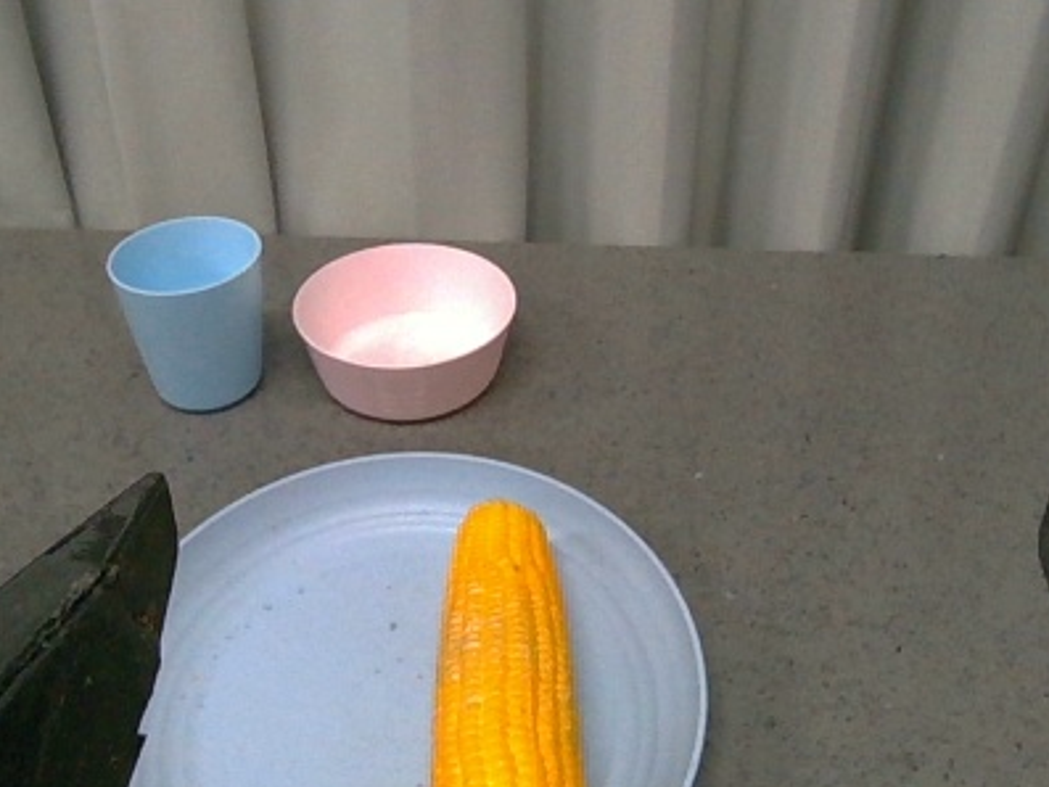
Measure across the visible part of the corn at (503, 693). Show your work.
Physical size ≈ 4.7 cm
Endpoints: (437, 693), (574, 693)
Size in pixels = 574 - 437 = 137 px
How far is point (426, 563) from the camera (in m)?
0.456
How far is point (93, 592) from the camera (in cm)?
8.1
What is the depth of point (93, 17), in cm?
62.4
